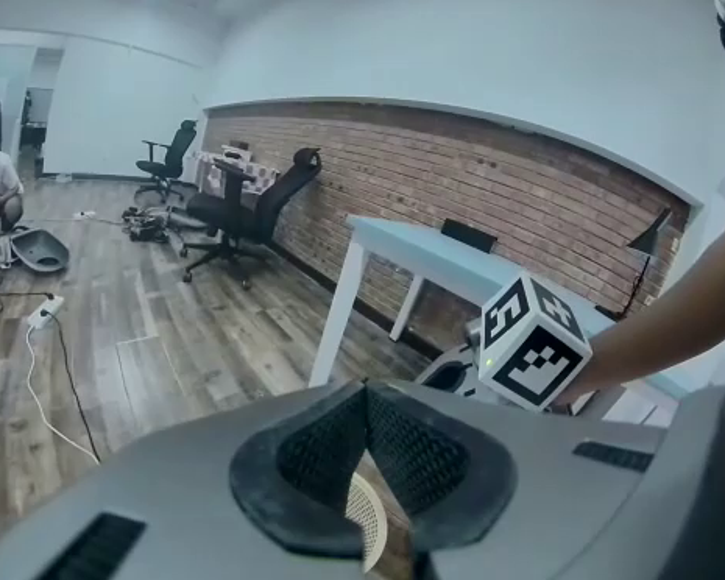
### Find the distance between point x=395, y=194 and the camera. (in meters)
That's 1.42 meters.

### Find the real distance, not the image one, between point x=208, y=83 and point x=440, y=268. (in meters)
I get 4.84 meters.

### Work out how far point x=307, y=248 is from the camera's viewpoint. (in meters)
1.95 meters from the camera.

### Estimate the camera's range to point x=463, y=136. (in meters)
Maybe 1.11 meters.

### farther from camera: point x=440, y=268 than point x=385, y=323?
no

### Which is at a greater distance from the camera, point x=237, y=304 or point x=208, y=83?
Point x=208, y=83 is further.

